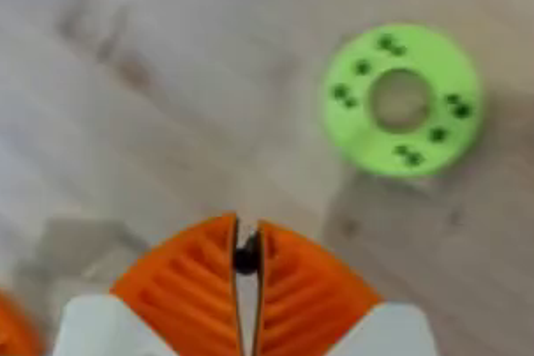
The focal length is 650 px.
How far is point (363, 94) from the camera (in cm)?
37.4
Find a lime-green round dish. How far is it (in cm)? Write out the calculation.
Location: (416, 150)
Edges: (323, 101), (482, 101)
Size in the image = 482 − 323 = 159 px
True size ≈ 8.8 cm
Depth = focal length × true size / size in the image = 650 × 8.8 / 159 = 36.0 cm
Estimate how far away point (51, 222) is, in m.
0.455
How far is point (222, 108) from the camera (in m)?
0.416
